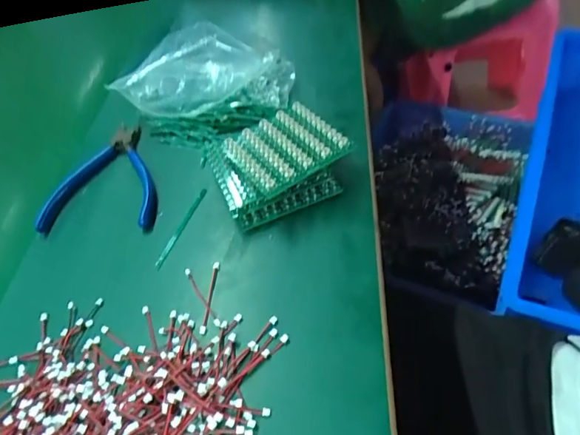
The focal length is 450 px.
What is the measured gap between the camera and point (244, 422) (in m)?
0.269

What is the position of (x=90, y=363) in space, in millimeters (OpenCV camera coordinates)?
(-136, 100, 309)

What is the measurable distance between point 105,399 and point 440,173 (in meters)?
0.763

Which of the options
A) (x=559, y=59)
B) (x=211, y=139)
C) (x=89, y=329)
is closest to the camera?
(x=89, y=329)

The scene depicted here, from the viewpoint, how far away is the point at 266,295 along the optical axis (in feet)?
1.071

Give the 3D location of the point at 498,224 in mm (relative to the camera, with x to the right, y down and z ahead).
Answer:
(404, 14, 875)

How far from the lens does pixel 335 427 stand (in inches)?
10.64

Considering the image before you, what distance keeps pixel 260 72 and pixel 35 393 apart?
35.4 centimetres

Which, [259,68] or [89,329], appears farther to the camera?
[259,68]

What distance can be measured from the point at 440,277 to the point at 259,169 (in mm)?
532

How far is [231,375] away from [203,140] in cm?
24.0

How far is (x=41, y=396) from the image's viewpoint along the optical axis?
0.294m

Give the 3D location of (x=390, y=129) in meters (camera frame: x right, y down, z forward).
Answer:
(0.225, -0.196, 1.014)

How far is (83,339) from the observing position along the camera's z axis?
1.065 ft

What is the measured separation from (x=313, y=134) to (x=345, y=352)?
0.182m

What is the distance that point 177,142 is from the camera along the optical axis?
456 millimetres

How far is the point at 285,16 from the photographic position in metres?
0.590

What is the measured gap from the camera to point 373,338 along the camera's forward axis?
0.970 ft

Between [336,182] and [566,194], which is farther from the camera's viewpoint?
[566,194]

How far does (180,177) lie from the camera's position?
422 mm

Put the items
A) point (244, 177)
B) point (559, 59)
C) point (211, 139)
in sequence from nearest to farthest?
point (244, 177) → point (211, 139) → point (559, 59)

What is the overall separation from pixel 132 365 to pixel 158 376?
0.082ft
